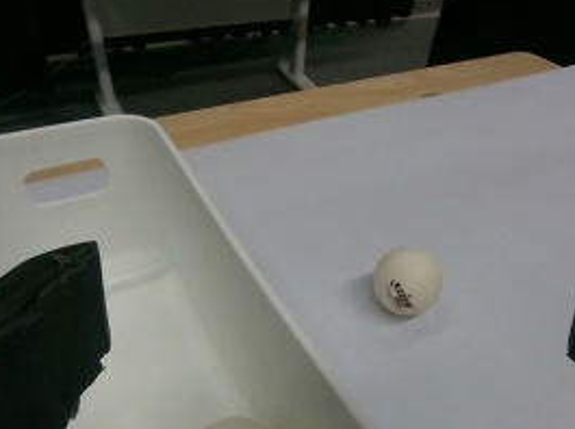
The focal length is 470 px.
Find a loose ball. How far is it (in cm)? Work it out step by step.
Position in the image: (406, 280)
Edge pixels: (372, 282), (441, 282)
Apparent size = 441 - 372 = 69 px
Actual size ≈ 3.9 cm
Distance from the camera = focal length × actual size / apparent size = 470 × 3.9 / 69 = 26.6 cm
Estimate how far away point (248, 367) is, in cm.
21.4
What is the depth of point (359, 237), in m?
0.334
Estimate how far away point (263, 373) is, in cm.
19.8
